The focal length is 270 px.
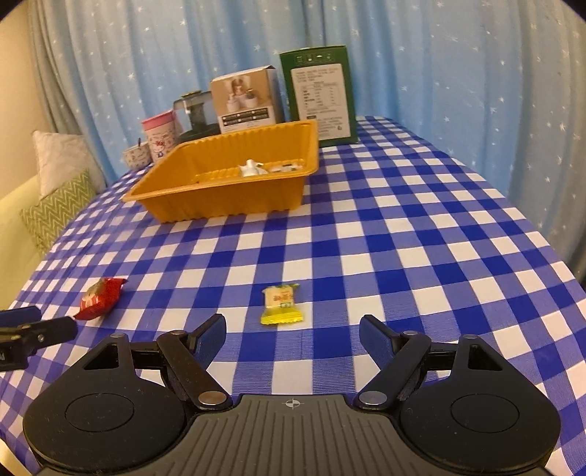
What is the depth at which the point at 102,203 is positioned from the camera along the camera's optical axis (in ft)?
1.732

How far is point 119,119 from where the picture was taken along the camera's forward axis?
1.006 meters

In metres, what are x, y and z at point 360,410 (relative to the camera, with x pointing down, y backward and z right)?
(0.036, -0.054, 0.016)

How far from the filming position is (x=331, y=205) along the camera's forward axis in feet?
1.120

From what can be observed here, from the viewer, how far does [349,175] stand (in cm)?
39.9

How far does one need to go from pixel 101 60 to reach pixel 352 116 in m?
1.235

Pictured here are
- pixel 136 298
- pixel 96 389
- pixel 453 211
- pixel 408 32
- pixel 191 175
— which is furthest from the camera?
pixel 408 32

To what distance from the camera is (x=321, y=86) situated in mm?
442

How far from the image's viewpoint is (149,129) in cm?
61.5

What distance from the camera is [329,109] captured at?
1.539 feet

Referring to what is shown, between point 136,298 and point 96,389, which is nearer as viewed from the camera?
point 96,389

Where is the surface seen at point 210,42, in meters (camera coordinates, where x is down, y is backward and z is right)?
(-0.699, -0.678, -0.270)

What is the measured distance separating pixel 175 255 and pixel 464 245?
32.6 cm

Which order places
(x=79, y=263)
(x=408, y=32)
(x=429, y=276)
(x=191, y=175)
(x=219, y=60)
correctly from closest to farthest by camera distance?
(x=429, y=276)
(x=79, y=263)
(x=191, y=175)
(x=408, y=32)
(x=219, y=60)

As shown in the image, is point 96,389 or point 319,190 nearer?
point 96,389

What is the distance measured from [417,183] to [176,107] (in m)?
0.599

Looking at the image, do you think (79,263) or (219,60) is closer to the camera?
(79,263)

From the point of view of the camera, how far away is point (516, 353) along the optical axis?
142 millimetres

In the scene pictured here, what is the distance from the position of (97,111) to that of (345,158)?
128.1 cm

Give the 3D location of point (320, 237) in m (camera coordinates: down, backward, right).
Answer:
(-0.018, -0.293, 0.031)

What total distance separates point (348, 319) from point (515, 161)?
3.101ft

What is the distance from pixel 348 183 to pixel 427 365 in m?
0.334

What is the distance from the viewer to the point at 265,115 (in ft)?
1.808
